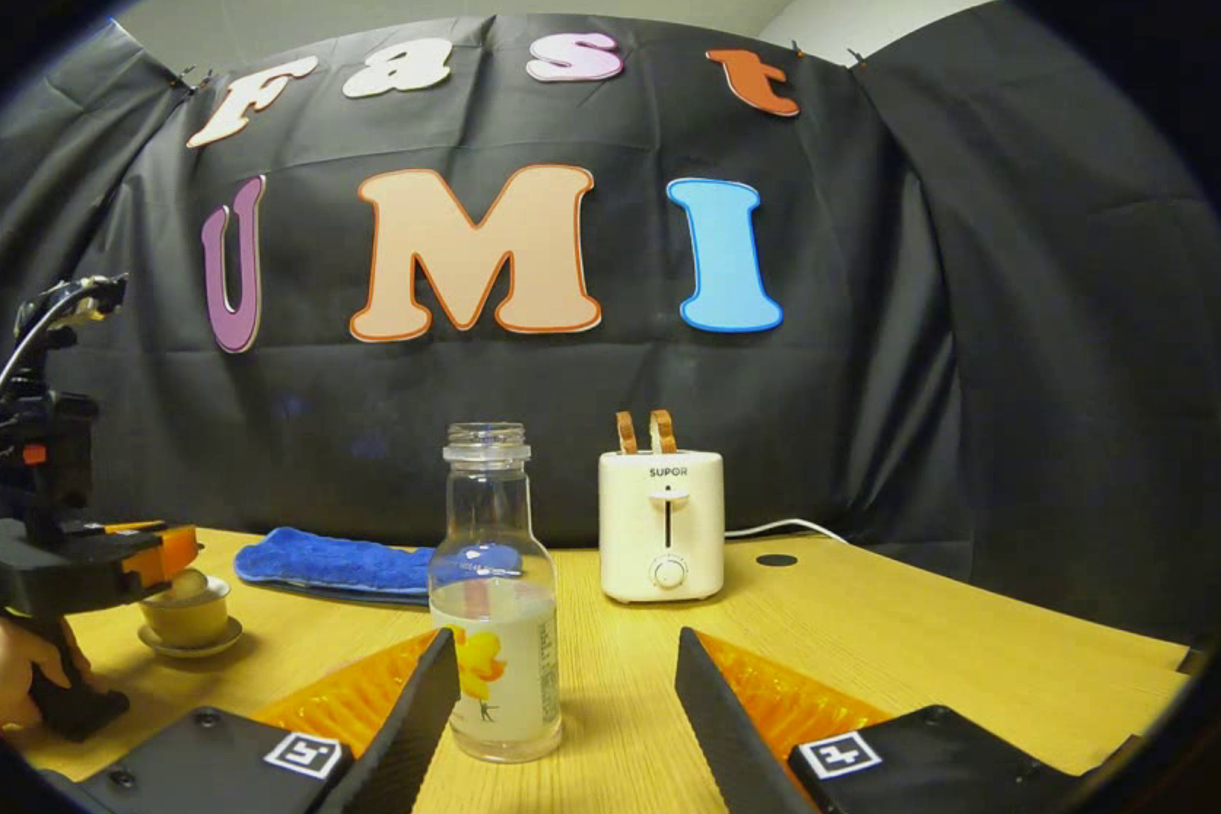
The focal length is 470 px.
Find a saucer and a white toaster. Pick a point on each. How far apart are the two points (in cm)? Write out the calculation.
Saucer: at (232, 626), depth: about 28.6 cm
White toaster: at (661, 487), depth: about 45.3 cm
Difference across the image: about 39.5 cm
Depth difference = 45.3 - 28.6 = 16.7 cm
Straight-line distance = sqrt(difference across the image^2 + depth difference^2) = sqrt(39.5^2 + 16.7^2) = 42.9 cm
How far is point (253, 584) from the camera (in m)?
0.454
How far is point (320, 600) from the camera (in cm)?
43.9
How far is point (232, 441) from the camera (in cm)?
64.5
